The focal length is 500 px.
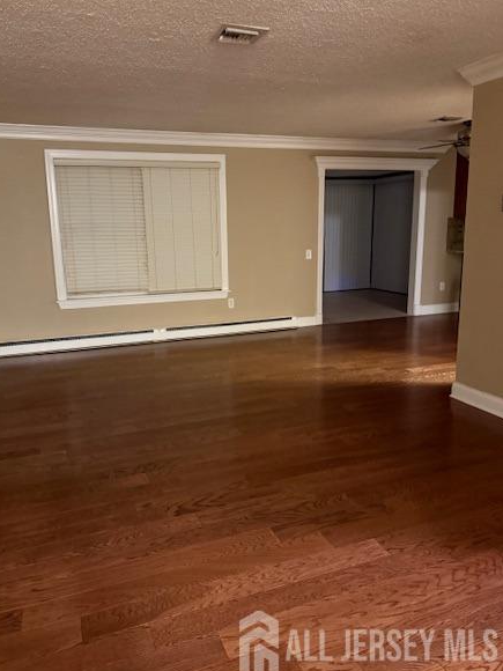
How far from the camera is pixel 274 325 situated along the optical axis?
660 centimetres

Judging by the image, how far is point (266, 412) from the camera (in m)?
3.81

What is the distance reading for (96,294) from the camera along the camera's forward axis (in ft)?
18.7

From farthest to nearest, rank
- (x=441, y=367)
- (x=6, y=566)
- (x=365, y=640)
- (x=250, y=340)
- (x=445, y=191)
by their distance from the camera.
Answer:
(x=445, y=191)
(x=250, y=340)
(x=441, y=367)
(x=6, y=566)
(x=365, y=640)

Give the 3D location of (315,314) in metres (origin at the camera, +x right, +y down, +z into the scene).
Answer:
(0.87, -0.30, 6.82)

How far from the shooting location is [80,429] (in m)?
3.53

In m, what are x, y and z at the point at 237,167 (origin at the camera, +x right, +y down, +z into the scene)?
(-0.17, -2.05, 6.00)

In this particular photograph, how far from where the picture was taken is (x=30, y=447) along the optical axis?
3262 millimetres

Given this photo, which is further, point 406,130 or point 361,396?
point 406,130

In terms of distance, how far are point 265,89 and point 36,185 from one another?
2810mm

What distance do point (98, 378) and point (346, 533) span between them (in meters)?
3.03

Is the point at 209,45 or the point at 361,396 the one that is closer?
the point at 209,45

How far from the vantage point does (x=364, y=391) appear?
424 centimetres

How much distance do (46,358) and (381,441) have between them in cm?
374

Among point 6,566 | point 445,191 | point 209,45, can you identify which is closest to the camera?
point 6,566

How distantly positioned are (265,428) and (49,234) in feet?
11.2

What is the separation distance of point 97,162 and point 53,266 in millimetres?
1240

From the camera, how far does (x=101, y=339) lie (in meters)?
5.79

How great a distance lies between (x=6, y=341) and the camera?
540cm

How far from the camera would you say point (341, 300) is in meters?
8.77

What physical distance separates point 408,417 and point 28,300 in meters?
4.11

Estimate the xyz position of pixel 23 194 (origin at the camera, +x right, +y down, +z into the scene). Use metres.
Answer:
(-2.40, -1.48, 5.19)

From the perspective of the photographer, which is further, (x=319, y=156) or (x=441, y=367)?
(x=319, y=156)
